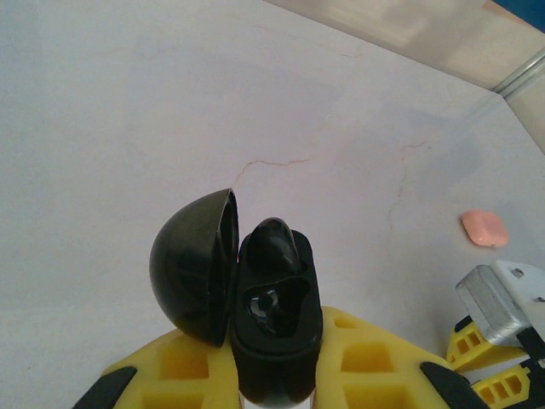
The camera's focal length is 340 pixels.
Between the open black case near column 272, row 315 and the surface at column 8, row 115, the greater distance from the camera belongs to the surface at column 8, row 115.
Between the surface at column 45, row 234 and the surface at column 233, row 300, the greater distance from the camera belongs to the surface at column 45, row 234.
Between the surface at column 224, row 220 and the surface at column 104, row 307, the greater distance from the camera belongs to the surface at column 104, row 307.
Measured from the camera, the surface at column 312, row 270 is 0.08 m away.
